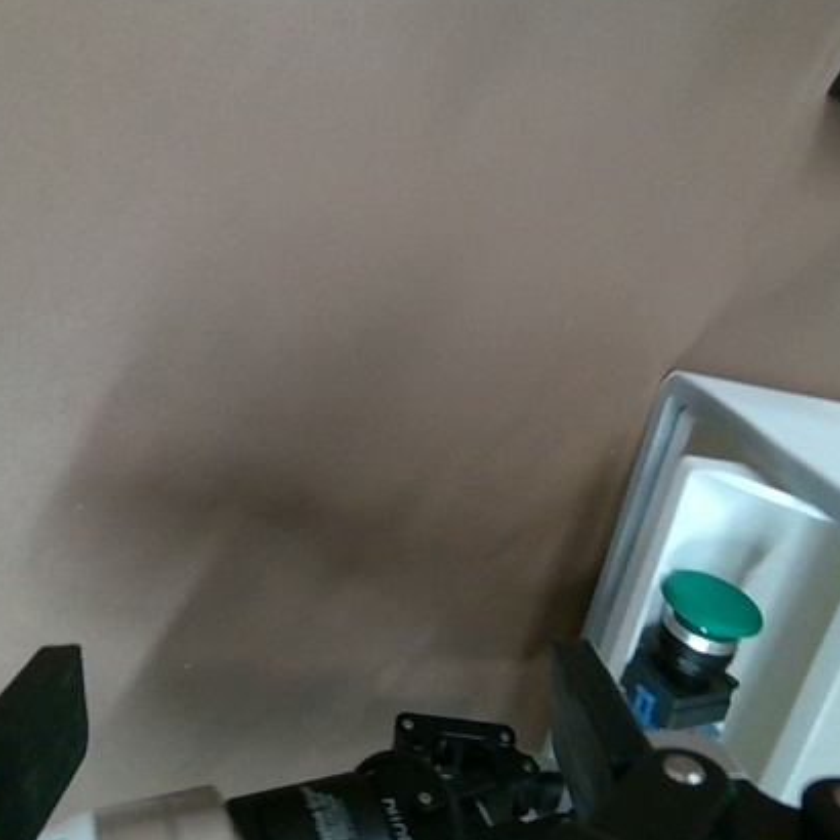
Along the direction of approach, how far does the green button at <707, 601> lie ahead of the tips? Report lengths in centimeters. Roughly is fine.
approximately 20 centimeters

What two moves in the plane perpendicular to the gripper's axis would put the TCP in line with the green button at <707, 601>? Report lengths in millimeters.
right 172 millimeters and down 74 millimeters

